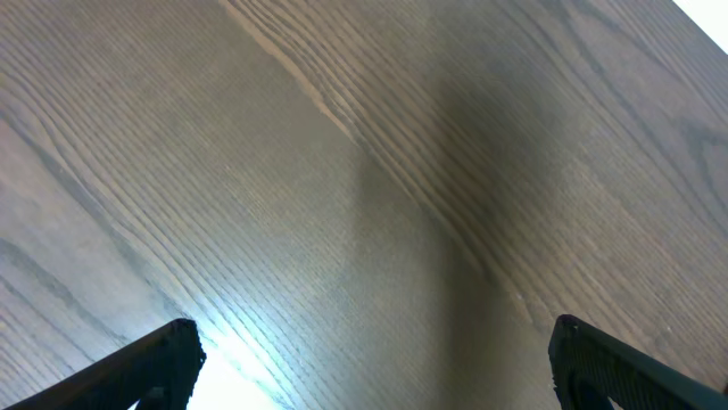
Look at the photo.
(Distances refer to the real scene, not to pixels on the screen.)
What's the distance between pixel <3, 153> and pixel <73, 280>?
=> Best guess: 113 millimeters.
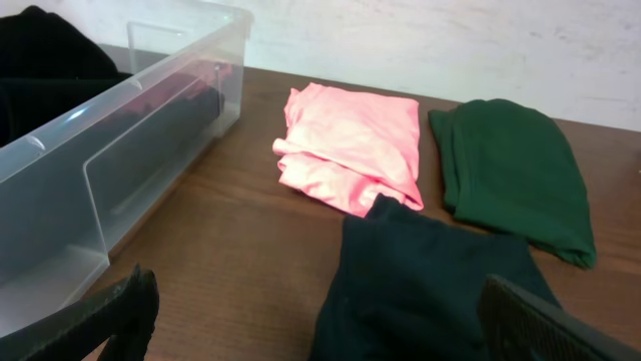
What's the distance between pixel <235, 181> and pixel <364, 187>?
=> Best guess: 138 millimeters.
